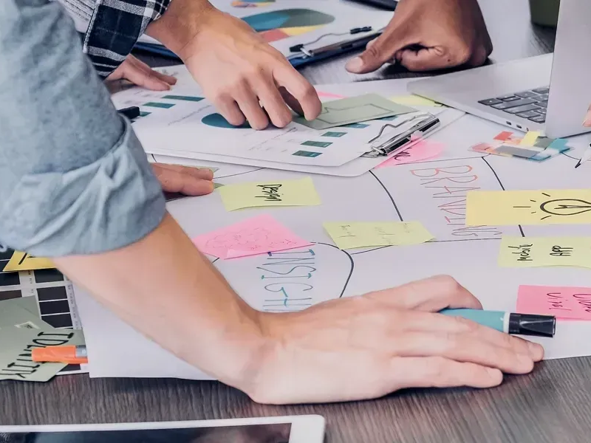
- Say the depth of the yellow sticky note at x=566, y=206. Give it in centimeters.
- 152.3 cm
- Of the spot at pixel x=69, y=159 and the pink sticky note at x=249, y=239, which has the smaller depth?
- The spot at pixel x=69, y=159
- Work out how far the spot at pixel x=71, y=124 is from the camera's viewpoint. Give it in centimeters.
- 106.1 cm
- Estimate the distance from the camera to the spot at pixel x=46, y=174. Give it in centimeters.
- 106.4 cm
- How far does the spot at pixel x=453, y=367 lie from the point of view of this shot in centimeters?
- 119.6 cm
